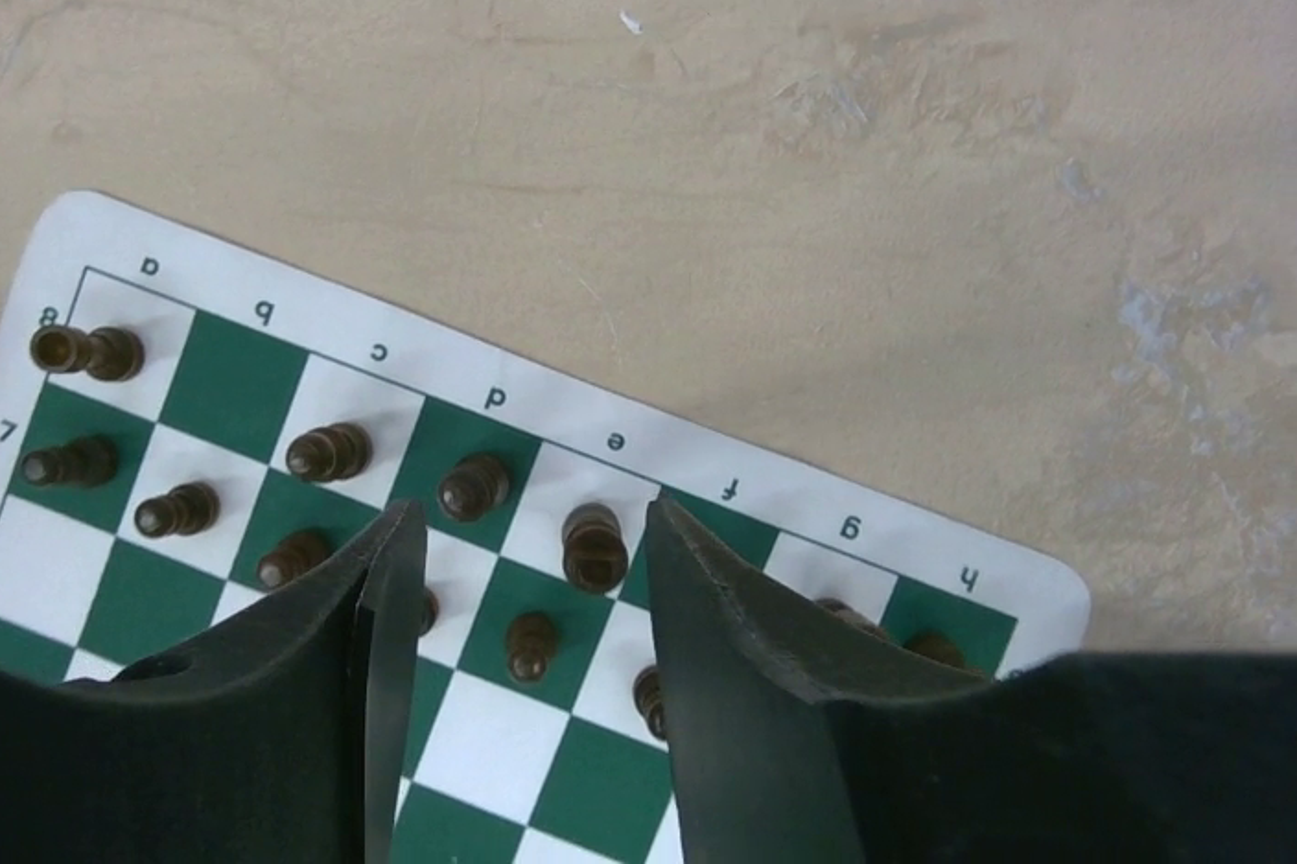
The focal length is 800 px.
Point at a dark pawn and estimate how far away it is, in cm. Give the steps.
Location: (76, 463)
Endpoints: (23, 460), (116, 460)
Span in the image = 116 − 23 = 93 px
Actual span ≈ 2.7 cm
Depth = focal length × actual span / span in the image = 800 × 2.7 / 93 = 23.2 cm
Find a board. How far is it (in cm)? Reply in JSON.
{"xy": [54, 595], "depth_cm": 24.3}
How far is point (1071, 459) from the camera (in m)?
0.23
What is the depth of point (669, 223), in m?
0.23
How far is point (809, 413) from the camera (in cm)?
23.4
